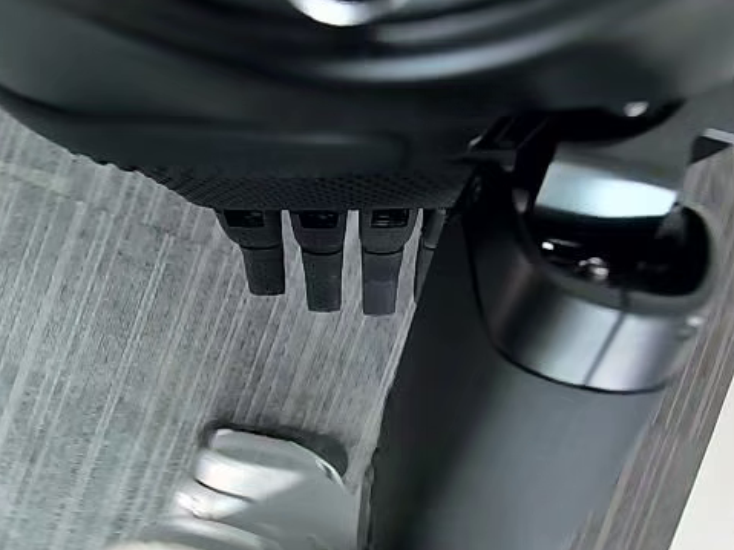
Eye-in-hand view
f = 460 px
Let me know the depth of the spot at pixel (x=80, y=419). I need it in centimetres. Use a full sentence.
From where the picture was taken, the spot at pixel (x=80, y=419) is about 56.9 cm away.
Give me the depth of the spot at pixel (x=472, y=428). I need it in centimetres. Use a full sentence.
The camera is separated from the spot at pixel (x=472, y=428) by 6.9 cm.
Is the spot at pixel (x=383, y=201) more distant from the camera than 5.7 cm?
Yes
